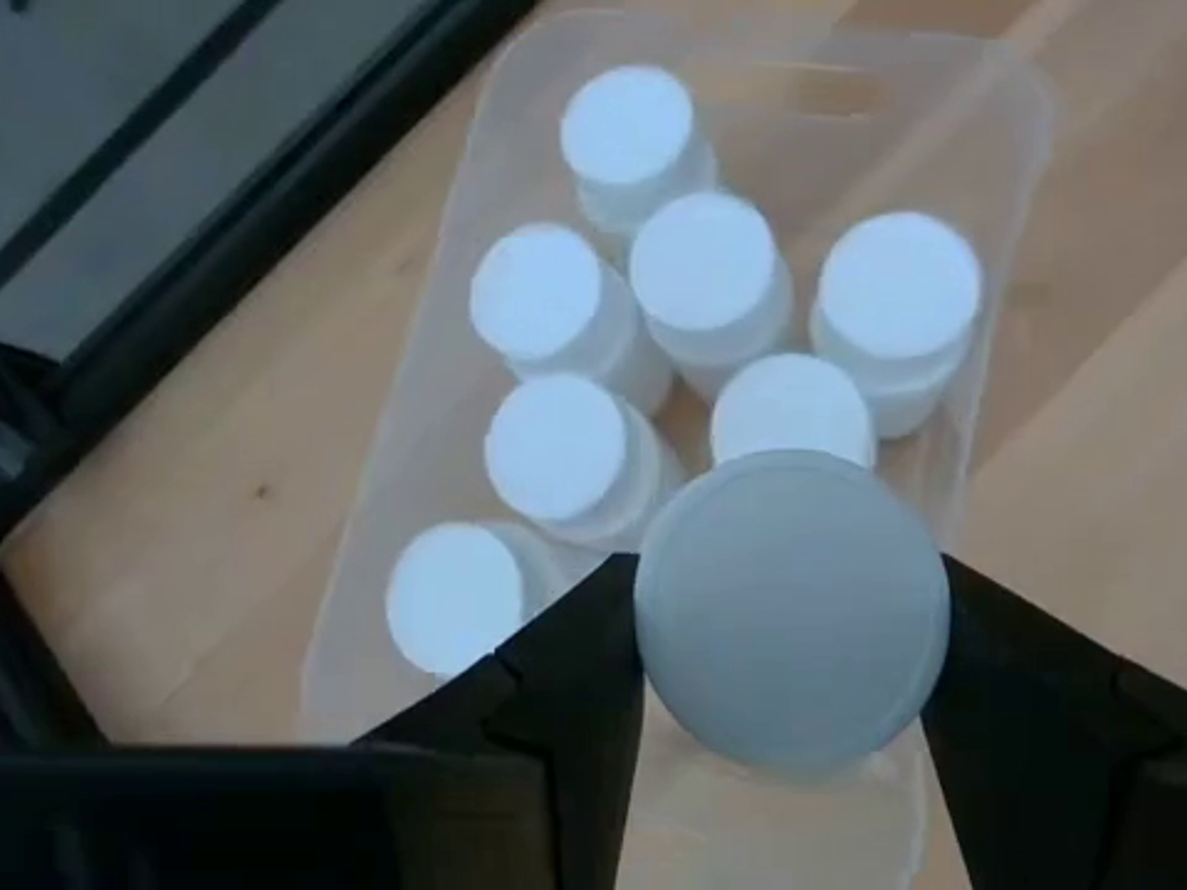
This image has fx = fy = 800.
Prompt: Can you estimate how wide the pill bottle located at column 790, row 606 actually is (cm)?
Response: roughly 3.5 centimetres

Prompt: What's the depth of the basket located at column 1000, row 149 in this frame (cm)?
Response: roughly 26.2 centimetres

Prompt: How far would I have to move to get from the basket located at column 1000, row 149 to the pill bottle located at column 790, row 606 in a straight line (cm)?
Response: roughly 22.8 centimetres

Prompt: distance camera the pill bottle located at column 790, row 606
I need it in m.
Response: roughly 0.090 metres

